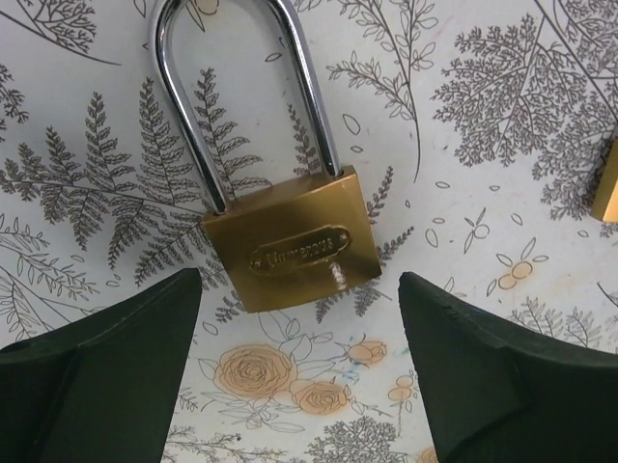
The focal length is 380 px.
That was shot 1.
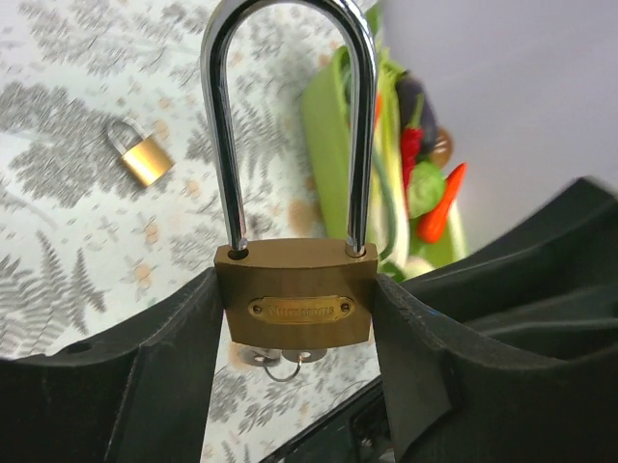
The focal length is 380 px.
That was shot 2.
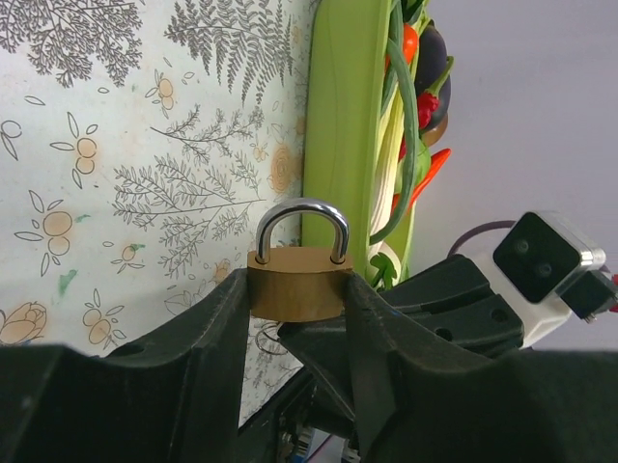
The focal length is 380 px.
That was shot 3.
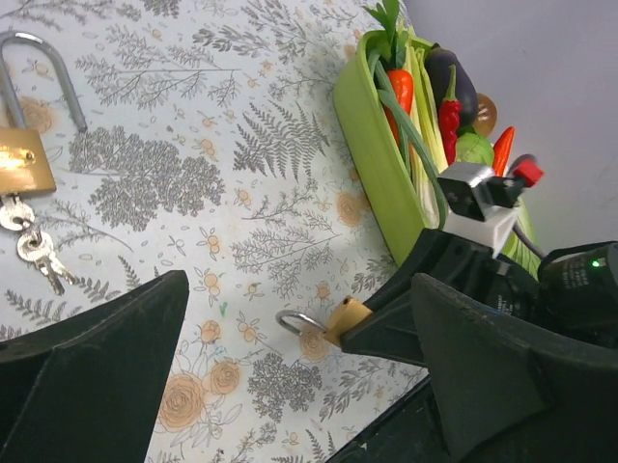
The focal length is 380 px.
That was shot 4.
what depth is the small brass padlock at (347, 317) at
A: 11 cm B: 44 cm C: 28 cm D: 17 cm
C
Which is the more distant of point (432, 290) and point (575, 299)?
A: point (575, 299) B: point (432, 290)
A
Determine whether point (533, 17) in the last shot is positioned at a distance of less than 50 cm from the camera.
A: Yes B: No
B
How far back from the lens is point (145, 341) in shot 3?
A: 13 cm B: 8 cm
B
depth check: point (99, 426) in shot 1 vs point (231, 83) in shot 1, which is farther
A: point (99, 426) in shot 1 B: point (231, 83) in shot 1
B
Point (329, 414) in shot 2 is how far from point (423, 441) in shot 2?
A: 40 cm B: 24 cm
A
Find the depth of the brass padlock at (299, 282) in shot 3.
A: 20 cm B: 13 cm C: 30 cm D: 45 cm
B
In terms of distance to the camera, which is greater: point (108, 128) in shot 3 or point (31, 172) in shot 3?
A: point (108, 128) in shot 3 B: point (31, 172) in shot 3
A
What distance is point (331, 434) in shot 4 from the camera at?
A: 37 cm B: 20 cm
A
